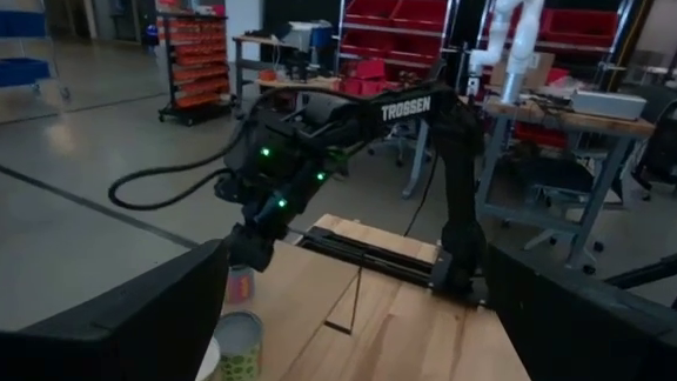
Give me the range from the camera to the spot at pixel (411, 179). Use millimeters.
That's 3401 mm.
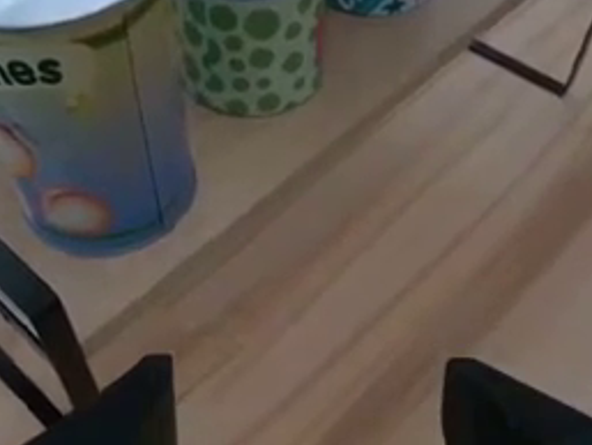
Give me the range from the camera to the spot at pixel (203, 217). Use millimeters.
That's 276 mm.
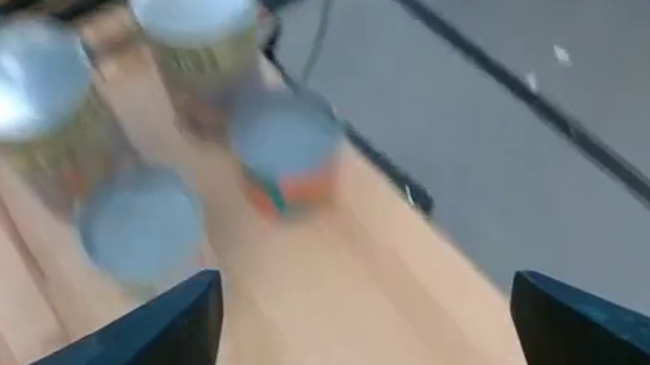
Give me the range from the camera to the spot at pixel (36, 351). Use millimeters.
That's 417 mm.
